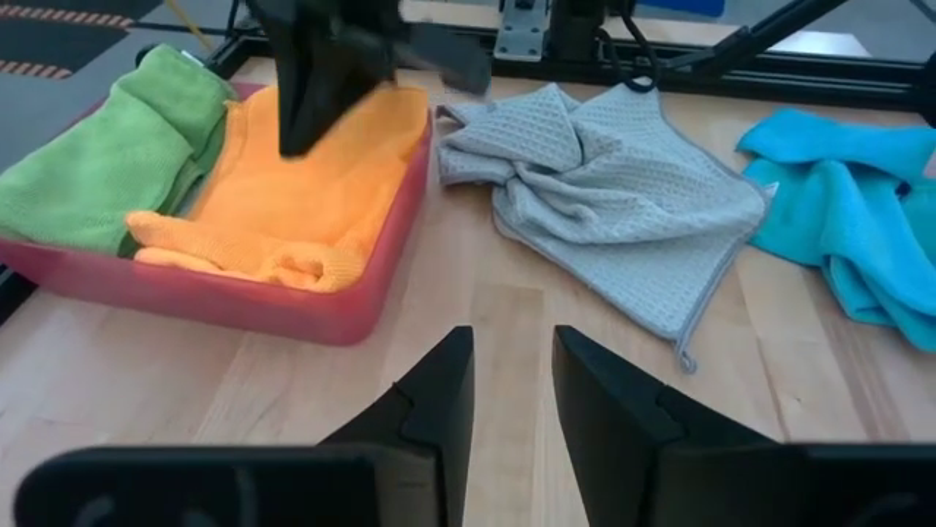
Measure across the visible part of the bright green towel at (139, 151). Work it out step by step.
Physical span ≈ 16.8 cm
Edges: (32, 240), (224, 82)
Apparent span = sqrt((224 - 32)^2 + (240 - 82)^2) = 249 px
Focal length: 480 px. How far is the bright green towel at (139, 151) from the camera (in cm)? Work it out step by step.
Depth = focal length * physical span / apparent span = 480 * 16.8 / 249 = 32.4 cm
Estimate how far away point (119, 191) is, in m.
0.302
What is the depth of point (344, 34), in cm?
25.3
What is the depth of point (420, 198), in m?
0.370
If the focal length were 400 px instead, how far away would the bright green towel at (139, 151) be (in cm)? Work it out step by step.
Depth = focal length * physical span / apparent span = 400 * 16.8 / 249 = 27.0 cm
